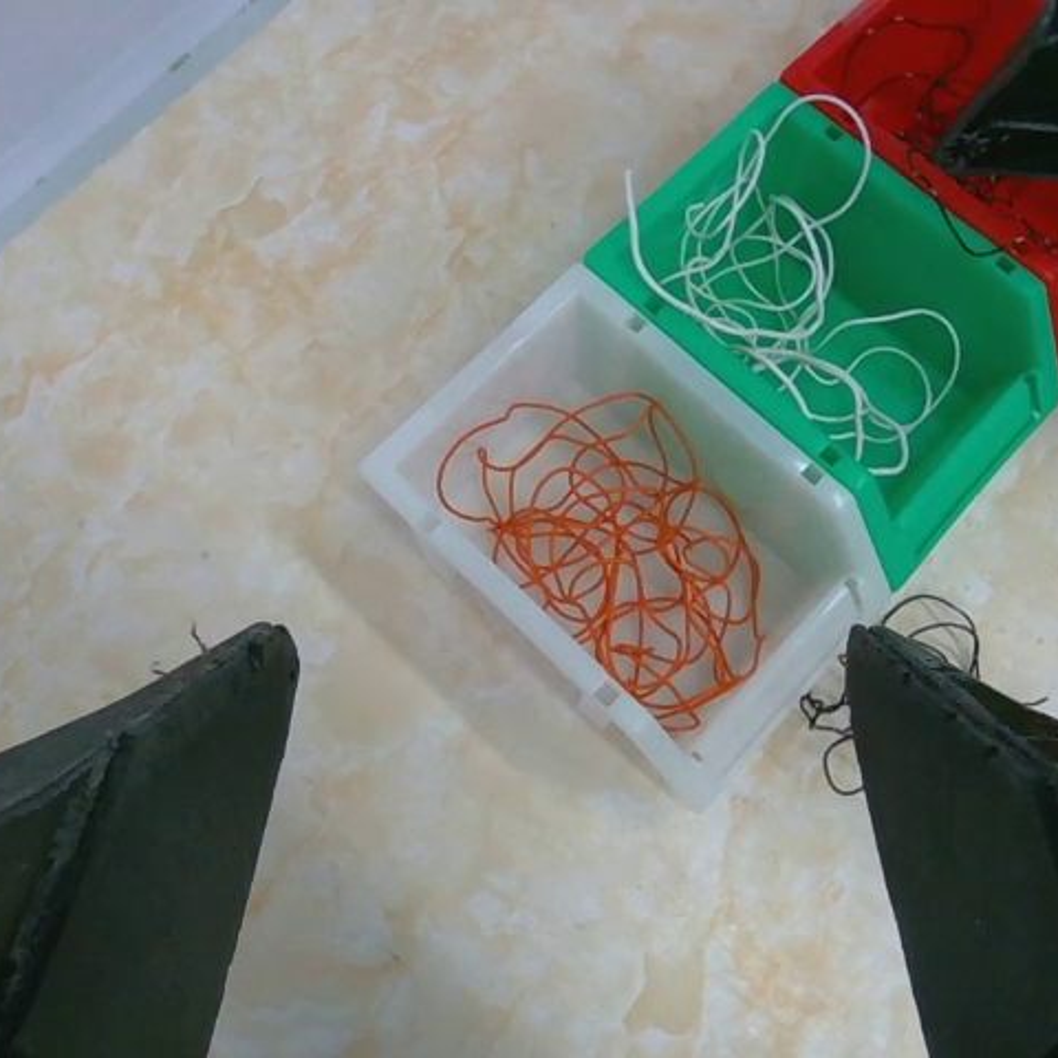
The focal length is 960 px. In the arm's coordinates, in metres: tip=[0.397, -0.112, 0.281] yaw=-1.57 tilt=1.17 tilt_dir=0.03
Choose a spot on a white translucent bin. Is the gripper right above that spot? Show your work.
White translucent bin: at (580, 351)
Going straight down, the gripper lands at: (602, 763)
Gap right in the image ≈ -0.006 m
Gap up in the image ≈ 0.164 m
Image right, in the arm's axes = (cos(yaw), sin(yaw)) = (cos(-1.57), sin(-1.57)) = (0.001, -1.000)
Image up, in the arm's axes = (-sin(yaw), cos(yaw)) = (1.000, 0.001)
Move = gap right × image right + gap up × image up = -0.006 × (0.001, -1.000) + 0.164 × (1.000, 0.001) = (0.164, 0.006) m
Goal = tip + move = (0.397, -0.112) + (0.164, 0.006) = (0.561, -0.106) m
Length of the move = √(0.164² + 0.006²) = 0.164 m
Lined up (within 0.02 m)? 0.164 ≥ 0.02, so no
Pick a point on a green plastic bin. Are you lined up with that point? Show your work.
Green plastic bin: at (904, 265)
Going straight down, the gripper lands at: (602, 763)
Gap right in the image ≈ 0.134 m
Gap up in the image ≈ 0.205 m
Image right, in the arm's axes = (cos(yaw), sin(yaw)) = (cos(-1.57), sin(-1.57)) = (0.001, -1.000)
Image up, in the arm's axes = (-sin(yaw), cos(yaw)) = (1.000, 0.001)
Move = gap right × image right + gap up × image up = 0.134 × (0.001, -1.000) + 0.205 × (1.000, 0.001) = (0.205, -0.134) m
Goal = tip + move = (0.397, -0.112) + (0.205, -0.134) = (0.602, -0.246) m
Length of the move = √(0.205² + (-0.134)²) = 0.245 m
Lined up (within 0.02 m)? 0.245 ≥ 0.02, so no
